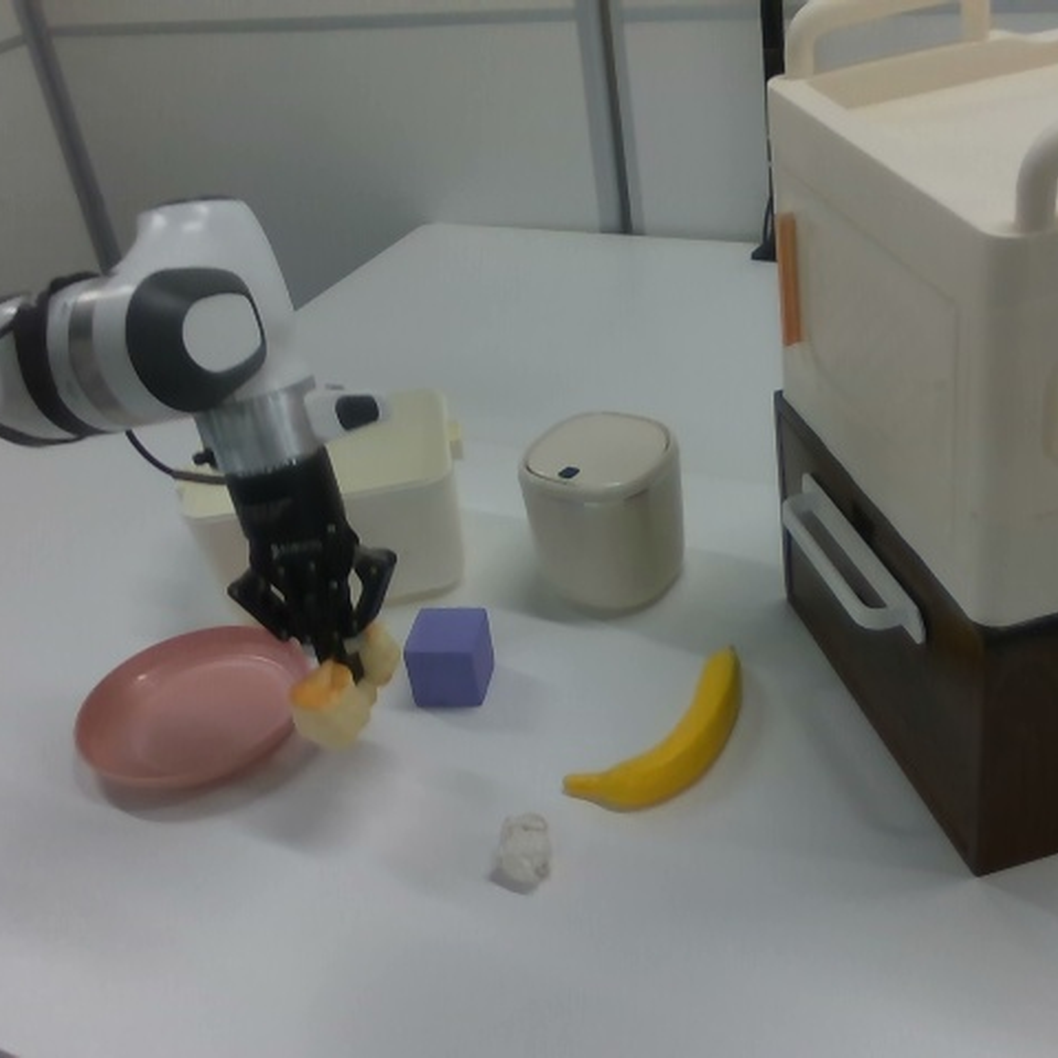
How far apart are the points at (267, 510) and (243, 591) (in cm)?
8.9
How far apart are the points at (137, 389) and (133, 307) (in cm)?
4.9
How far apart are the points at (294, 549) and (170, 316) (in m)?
0.220
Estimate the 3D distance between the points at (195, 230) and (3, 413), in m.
0.167
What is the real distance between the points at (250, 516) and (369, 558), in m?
0.088
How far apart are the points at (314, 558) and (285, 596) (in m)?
0.040
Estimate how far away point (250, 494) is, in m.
0.929
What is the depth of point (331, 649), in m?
1.006
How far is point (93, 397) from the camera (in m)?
0.821
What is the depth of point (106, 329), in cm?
80.1
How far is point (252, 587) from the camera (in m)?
0.994
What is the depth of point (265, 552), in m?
0.973
